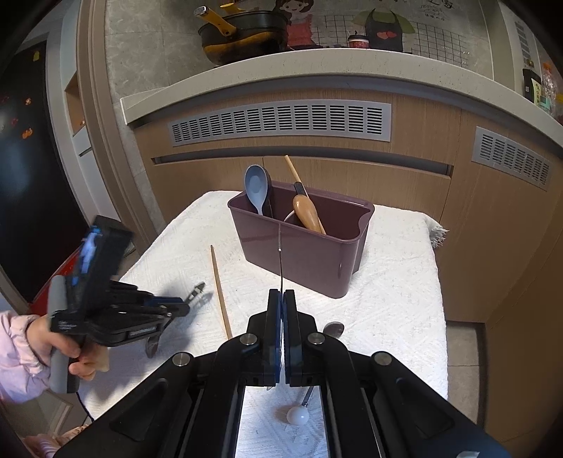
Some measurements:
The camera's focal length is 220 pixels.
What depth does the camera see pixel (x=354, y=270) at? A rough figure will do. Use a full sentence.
The depth of pixel (x=354, y=270) is 30 cm.
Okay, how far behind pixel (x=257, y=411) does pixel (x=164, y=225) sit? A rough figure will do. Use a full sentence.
Along the optical axis, pixel (x=164, y=225) lies beyond pixel (x=257, y=411) by 65 cm.
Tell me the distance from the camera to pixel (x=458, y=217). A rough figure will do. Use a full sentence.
Relative to the camera, pixel (x=458, y=217) sits at a depth of 38 cm.
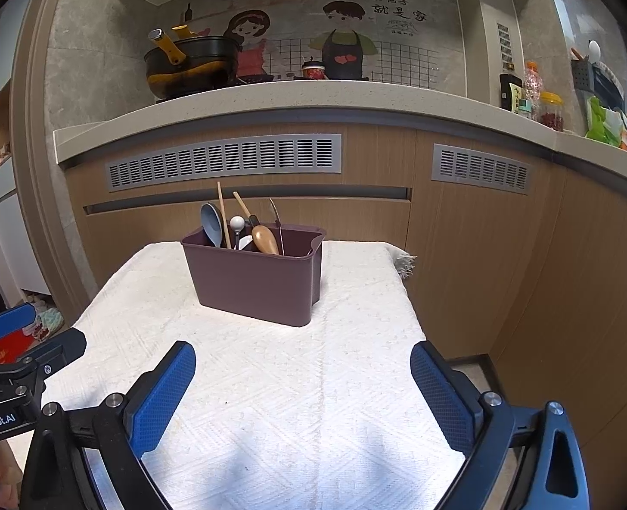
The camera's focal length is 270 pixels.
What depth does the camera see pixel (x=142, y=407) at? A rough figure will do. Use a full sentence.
The depth of pixel (x=142, y=407) is 6 cm.
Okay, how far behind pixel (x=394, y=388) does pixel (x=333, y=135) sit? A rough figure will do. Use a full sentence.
Along the optical axis, pixel (x=333, y=135) lies beyond pixel (x=394, y=388) by 23 cm.
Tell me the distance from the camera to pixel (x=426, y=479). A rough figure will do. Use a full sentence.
Relative to the camera, pixel (x=426, y=479) sits at a depth of 15 cm.
